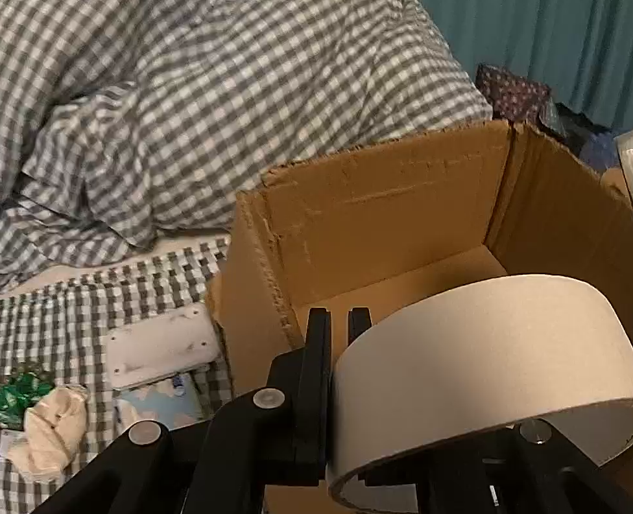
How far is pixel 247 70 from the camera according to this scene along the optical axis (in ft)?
1.12

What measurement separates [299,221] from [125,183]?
0.18 m

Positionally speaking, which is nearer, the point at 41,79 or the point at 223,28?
the point at 41,79

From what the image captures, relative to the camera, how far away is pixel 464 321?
0.08 m

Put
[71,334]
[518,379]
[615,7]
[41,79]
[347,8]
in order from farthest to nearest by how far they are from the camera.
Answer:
[615,7], [347,8], [71,334], [41,79], [518,379]

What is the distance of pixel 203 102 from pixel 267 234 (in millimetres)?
153

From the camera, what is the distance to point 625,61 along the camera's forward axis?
139.8cm

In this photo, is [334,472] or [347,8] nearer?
[334,472]

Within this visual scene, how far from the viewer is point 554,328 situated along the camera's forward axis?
7.0 cm

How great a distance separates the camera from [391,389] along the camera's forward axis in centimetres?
7.6

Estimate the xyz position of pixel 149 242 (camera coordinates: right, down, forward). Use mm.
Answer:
(-190, -14, 427)

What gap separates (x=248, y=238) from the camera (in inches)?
9.09

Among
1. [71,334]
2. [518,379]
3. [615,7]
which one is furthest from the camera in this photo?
[615,7]

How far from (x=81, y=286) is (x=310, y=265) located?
26.3 centimetres

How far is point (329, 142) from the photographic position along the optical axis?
411 mm

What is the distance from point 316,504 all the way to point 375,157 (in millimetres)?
222

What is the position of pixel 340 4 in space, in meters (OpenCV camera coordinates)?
(0.024, -0.277, 0.379)

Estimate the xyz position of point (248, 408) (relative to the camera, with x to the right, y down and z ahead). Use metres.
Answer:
(-0.015, 0.033, 0.081)

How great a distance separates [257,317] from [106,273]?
278 mm

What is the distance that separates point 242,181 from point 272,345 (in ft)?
0.72

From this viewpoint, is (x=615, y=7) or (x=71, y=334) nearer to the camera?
(x=71, y=334)

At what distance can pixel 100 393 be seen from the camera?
0.32 meters

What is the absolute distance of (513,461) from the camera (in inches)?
2.50
